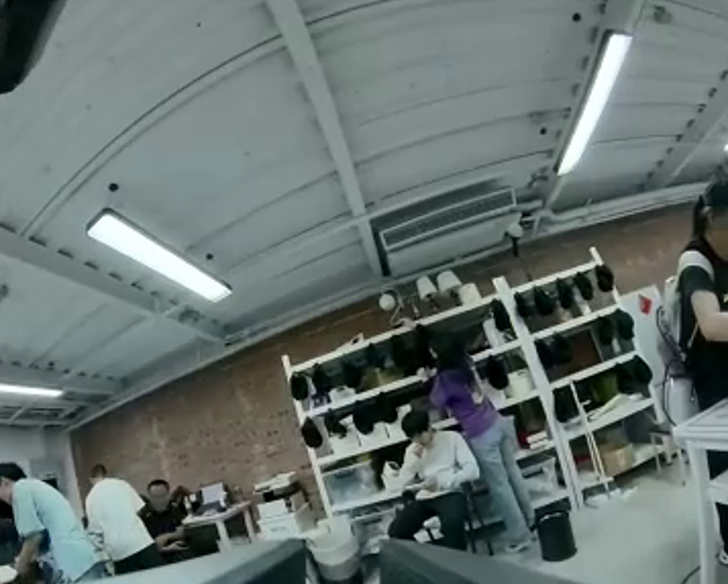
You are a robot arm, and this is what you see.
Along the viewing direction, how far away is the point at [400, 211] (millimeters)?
2853 millimeters
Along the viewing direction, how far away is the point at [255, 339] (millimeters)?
3449 millimeters
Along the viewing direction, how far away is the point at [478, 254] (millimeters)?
3351 millimeters
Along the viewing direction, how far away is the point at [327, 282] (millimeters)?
3572 millimeters
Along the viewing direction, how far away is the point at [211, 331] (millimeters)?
3331 millimeters
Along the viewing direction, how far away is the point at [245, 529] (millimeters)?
2571 millimeters
